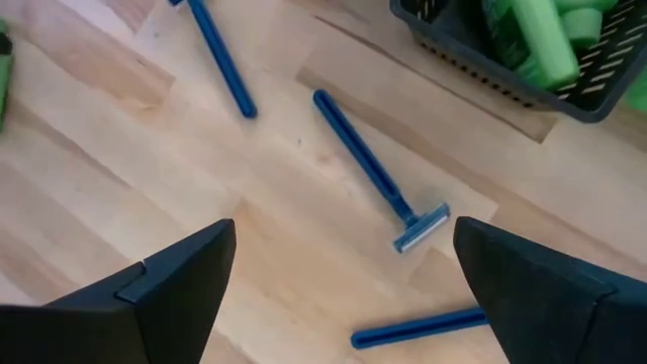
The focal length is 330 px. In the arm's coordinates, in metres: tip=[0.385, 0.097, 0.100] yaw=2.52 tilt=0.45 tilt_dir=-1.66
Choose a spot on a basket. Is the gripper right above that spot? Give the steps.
Basket: pixel (446, 21)
Going straight down, the gripper lands at: (378, 213)
Offset right in the image ≈ 0.043 m
Offset up in the image ≈ 0.122 m
Image right, in the arm's axes = (cos(yaw), sin(yaw)) = (cos(2.52), sin(2.52)) = (-0.813, 0.582)
Image up, in the arm's axes = (-sin(yaw), cos(yaw)) = (-0.582, -0.813)
Move = offset right * image right + offset up * image up = 0.043 * (-0.813, 0.582) + 0.122 * (-0.582, -0.813) = (-0.106, -0.074) m
Goal = tip + move = (0.385, 0.097) + (-0.106, -0.074) = (0.279, 0.023) m
Distance to move = sqrt((-0.106)^2 + (-0.074)^2) = 0.129 m
Lined up (within 0.02 m)? 0.129 >= 0.02, so no
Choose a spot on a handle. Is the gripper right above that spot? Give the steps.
Handle: pixel (325, 101)
Going straight down, the gripper lands at: (378, 213)
Offset right in the image ≈ -0.033 m
Offset up in the image ≈ 0.074 m
Image right, in the arm's axes = (cos(yaw), sin(yaw)) = (cos(2.52), sin(2.52)) = (-0.813, 0.582)
Image up, in the arm's axes = (-sin(yaw), cos(yaw)) = (-0.582, -0.813)
Move = offset right * image right + offset up * image up = -0.033 * (-0.813, 0.582) + 0.074 * (-0.582, -0.813) = (-0.016, -0.079) m
Goal = tip + move = (0.385, 0.097) + (-0.016, -0.079) = (0.369, 0.018) m
Distance to move = sqrt((-0.016)^2 + (-0.079)^2) = 0.081 m
Lined up (within 0.02 m)? 0.081 >= 0.02, so no
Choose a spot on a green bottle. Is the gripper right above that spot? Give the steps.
Green bottle: pixel (533, 47)
Going straight down, the gripper lands at: (378, 213)
Offset right in the image ≈ 0.081 m
Offset up in the image ≈ 0.088 m
Image right, in the arm's axes = (cos(yaw), sin(yaw)) = (cos(2.52), sin(2.52)) = (-0.813, 0.582)
Image up, in the arm's axes = (-sin(yaw), cos(yaw)) = (-0.582, -0.813)
Move = offset right * image right + offset up * image up = 0.081 * (-0.813, 0.582) + 0.088 * (-0.582, -0.813) = (-0.117, -0.024) m
Goal = tip + move = (0.385, 0.097) + (-0.117, -0.024) = (0.268, 0.073) m
Distance to move = sqrt((-0.117)^2 + (-0.024)^2) = 0.119 m
Lined up (within 0.02 m)? 0.119 >= 0.02, so no
